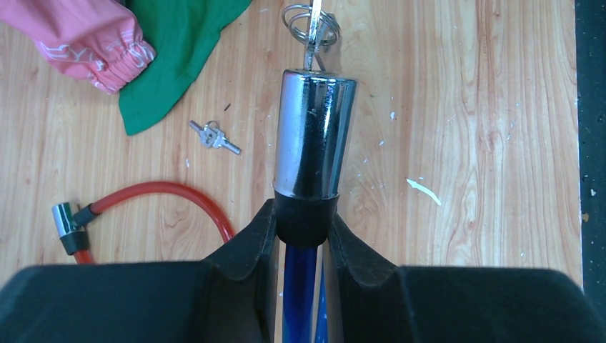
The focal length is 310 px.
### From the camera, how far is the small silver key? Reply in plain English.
12.7 in or so.

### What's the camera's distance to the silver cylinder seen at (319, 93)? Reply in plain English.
Around 3.5 in.

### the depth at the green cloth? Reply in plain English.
13.2 in, roughly.

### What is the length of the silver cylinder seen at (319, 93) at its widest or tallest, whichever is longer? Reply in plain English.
My estimate is 1.6 in.

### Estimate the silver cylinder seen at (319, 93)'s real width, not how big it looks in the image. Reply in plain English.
Just about 0.9 in.

